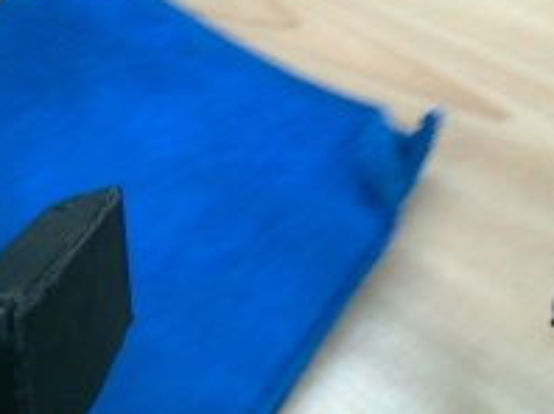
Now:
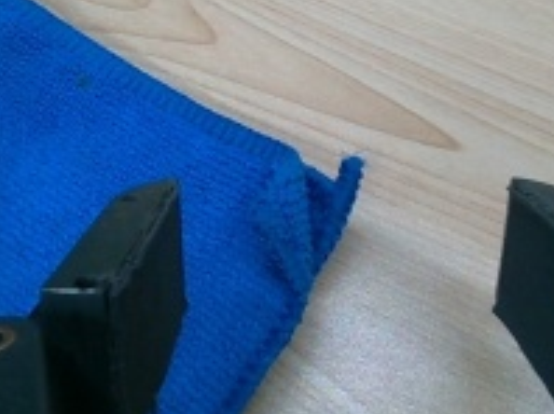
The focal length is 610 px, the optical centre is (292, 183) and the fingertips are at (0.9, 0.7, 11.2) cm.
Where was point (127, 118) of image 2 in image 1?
[226, 85]
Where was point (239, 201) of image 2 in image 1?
[333, 149]
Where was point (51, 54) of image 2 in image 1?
[161, 29]
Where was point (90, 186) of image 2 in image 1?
[191, 142]
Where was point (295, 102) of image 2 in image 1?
[367, 77]
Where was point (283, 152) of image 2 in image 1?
[366, 112]
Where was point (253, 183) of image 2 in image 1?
[343, 135]
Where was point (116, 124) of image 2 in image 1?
[216, 89]
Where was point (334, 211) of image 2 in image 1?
[415, 156]
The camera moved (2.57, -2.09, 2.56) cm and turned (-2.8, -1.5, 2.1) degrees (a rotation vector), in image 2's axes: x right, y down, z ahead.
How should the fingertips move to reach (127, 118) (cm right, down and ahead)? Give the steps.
Match in image 1: (226, 85)
Lens distortion: small
Corrected for the turn = (226, 85) rotated by (2.8, 1.5, -2.1) degrees = (237, 57)
Parallax in x = 237 − 127 = 110 px
Pixels from centre = 237 − 292 = -55 px
Depth = (focal length × move right − pixels from centre × move ahead) / parallax = (610 × 2.57 − (-55) × 2.56) / 110 = (1567.7 − (-140.8)) / 110 = 1708.5 / 110 = 15.5 cm
Right of the camera = (x − centre x) × depth / focal length = (127 − 292) × 15.5 / 610 = -4.2 cm
Down from the camera = (y − centre y) × depth / focal length = (118 − 183) × 15.5 / 610 = -1.7 cm
From the fingertips = (right, down, depth) − fingertips = (-4.2, -1.7, 15.5) − (0.9, 0.7, 11.2) = (-5.1, -2.4, 4.3) cm
Between the fingers? no
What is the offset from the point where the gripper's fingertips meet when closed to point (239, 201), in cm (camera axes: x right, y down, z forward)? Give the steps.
Match in image 1: (333, 149)
Lens distortion: small
Corrected for the turn = (333, 149) rotated by (2.8, 1.5, -2.1) degrees = (347, 117)
Parallax in x = 347 − 239 = 108 px
Pixels from centre = 347 − 292 = 55 px
Depth = (focal length × move right − pixels from centre × move ahead) / parallax = (610 × 2.57 − 55 × 2.56) / 108 = (1567.7 − 140.8) / 108 = 1426.9 / 108 = 13.2 cm
Right of the camera = (x − centre x) × depth / focal length = (239 − 292) × 13.2 / 610 = -1.1 cm
Down from the camera = (y − centre y) × depth / focal length = (201 − 183) × 13.2 / 610 = 0.4 cm
From the fingertips = (right, down, depth) − fingertips = (-1.1, 0.4, 13.2) − (0.9, 0.7, 11.2) = (-2.0, -0.3, 2.0) cm
Between the fingers? no
